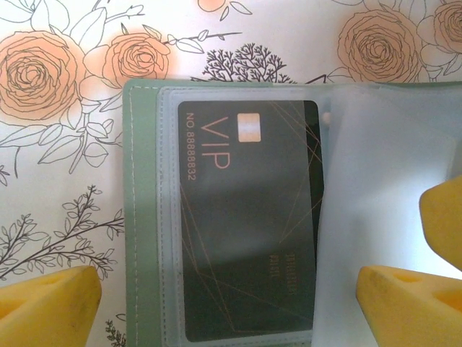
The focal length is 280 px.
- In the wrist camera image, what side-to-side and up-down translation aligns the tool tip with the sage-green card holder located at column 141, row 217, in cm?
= 3.5 left / 1.4 up
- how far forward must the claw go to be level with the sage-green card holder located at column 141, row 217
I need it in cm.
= 1.4
